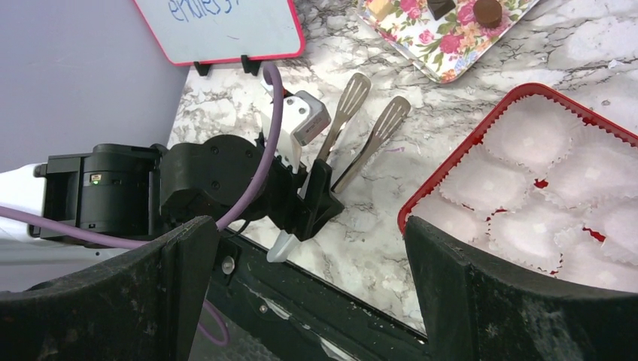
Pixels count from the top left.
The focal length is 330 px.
Operator: Would the NumPy slice img[:, img.shape[1] // 2:] include the part of the floral tray at (444, 44)?
a: no
b: yes
Robot: b
Operator: Suppose the red box at (533, 88) gets bumped rightward in the photo. Does that move it toward the centre?
a: yes
b: no
Robot: b
